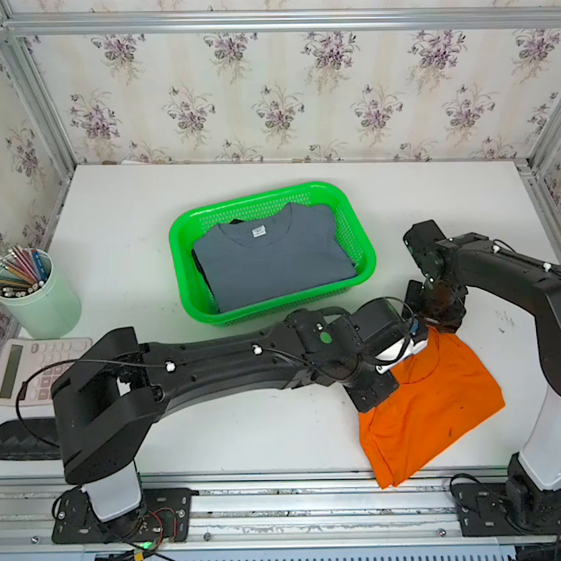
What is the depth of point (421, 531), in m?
0.743
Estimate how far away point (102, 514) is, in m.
0.605
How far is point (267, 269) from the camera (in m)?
1.011
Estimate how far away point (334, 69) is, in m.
1.091
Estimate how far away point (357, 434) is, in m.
0.793
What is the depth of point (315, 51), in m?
1.059
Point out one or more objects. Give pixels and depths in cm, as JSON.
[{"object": "pale green pencil cup", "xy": [27, 281], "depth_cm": 89.2}, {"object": "coloured pencils bundle", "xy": [23, 271], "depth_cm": 88.3}]
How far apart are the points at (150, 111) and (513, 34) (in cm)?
81.8
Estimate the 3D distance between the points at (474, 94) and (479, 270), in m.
0.616
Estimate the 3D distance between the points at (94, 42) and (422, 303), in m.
0.839
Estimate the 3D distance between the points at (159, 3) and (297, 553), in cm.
98.2
